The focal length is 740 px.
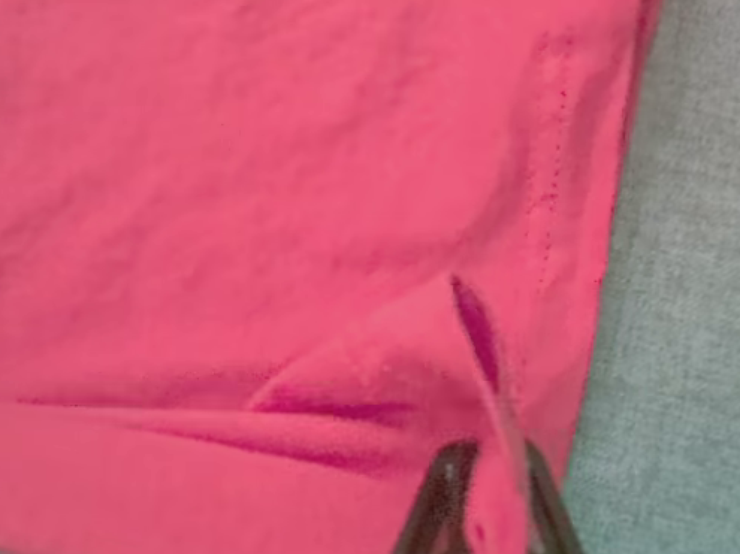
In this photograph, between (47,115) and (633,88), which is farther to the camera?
(47,115)

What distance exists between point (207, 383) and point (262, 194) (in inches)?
1.56

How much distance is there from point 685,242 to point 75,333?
0.405 feet

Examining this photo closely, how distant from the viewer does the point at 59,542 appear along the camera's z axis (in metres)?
0.14

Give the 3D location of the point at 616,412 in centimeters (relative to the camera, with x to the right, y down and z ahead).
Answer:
(4.6, 2.5, 13.2)

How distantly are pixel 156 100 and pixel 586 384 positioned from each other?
0.11 meters

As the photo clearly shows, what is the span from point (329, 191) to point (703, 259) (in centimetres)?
7.4

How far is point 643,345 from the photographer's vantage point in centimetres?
13.4

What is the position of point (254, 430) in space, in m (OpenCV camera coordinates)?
(-0.021, 0.028, 0.134)

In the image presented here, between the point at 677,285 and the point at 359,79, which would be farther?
the point at 359,79

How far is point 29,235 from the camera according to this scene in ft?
0.55

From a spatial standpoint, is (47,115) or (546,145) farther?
(47,115)

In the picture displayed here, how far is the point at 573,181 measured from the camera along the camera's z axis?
0.14 meters

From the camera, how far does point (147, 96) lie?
0.17 meters

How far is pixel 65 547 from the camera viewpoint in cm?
13.9

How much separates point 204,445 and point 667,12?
12.3 cm

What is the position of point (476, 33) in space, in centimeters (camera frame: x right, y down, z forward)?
(2.2, -4.8, 15.6)

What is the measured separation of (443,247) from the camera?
0.14 meters

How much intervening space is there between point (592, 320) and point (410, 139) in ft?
0.17

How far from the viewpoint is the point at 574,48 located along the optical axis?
14.6 centimetres

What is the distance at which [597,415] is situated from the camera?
0.434 ft
